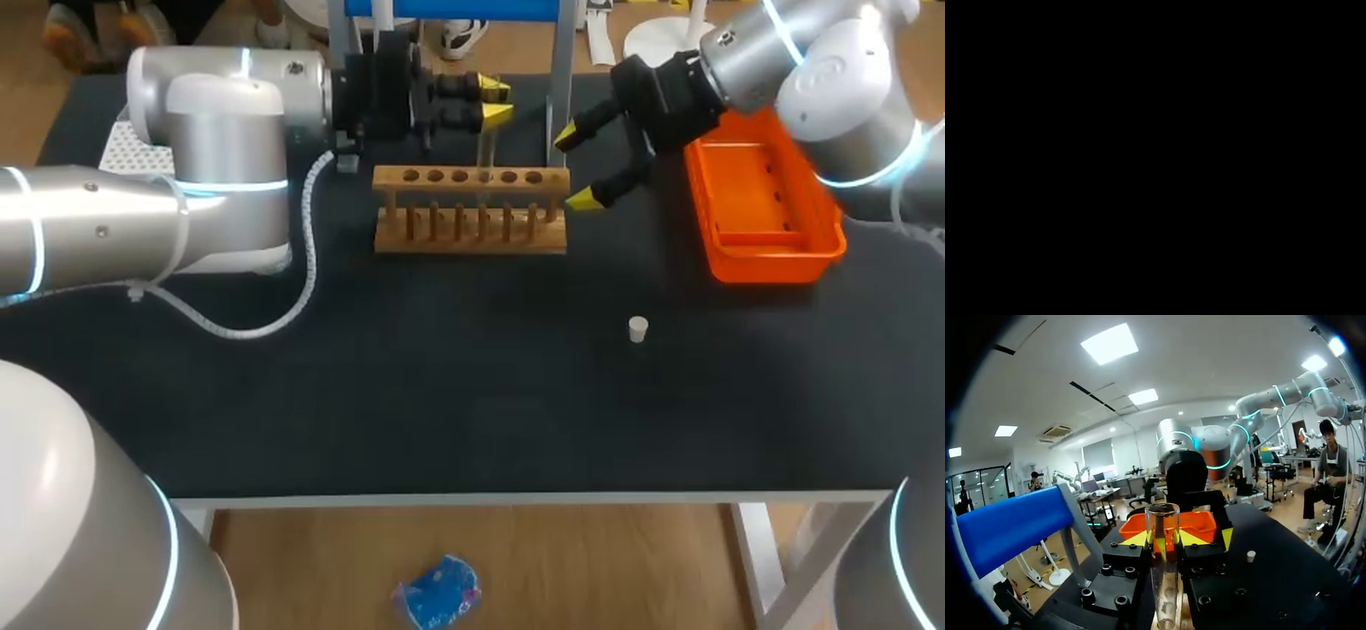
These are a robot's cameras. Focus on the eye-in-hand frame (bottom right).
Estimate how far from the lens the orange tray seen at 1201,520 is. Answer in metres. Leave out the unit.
0.484
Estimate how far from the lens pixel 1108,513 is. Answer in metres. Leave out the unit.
2.631
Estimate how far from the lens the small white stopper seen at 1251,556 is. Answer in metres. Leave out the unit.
0.245
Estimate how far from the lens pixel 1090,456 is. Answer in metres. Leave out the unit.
5.494
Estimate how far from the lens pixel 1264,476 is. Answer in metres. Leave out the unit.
3.649
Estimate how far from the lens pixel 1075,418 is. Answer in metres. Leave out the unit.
2.818
